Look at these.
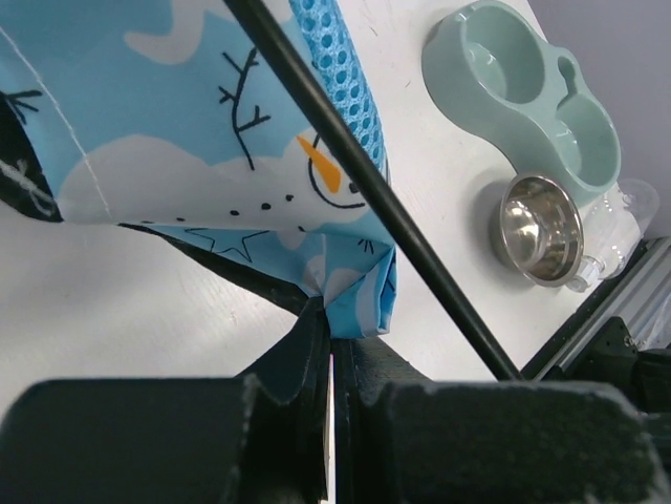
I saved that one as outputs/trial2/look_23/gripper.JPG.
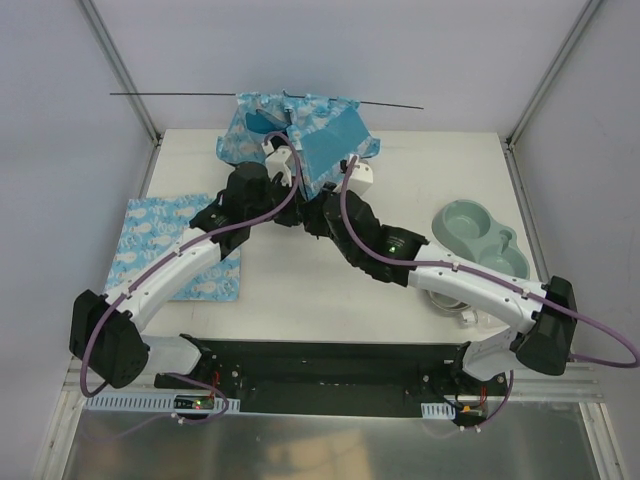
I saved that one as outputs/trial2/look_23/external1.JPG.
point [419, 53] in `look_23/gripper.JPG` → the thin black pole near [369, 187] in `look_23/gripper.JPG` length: 0.466 m
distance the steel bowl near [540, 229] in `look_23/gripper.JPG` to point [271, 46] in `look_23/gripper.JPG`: 0.512 m
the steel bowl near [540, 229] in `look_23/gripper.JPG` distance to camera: 0.507 m
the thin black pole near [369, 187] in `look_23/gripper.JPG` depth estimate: 0.079 m
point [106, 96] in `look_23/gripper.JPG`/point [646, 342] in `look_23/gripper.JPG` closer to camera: point [106, 96] in `look_23/gripper.JPG`
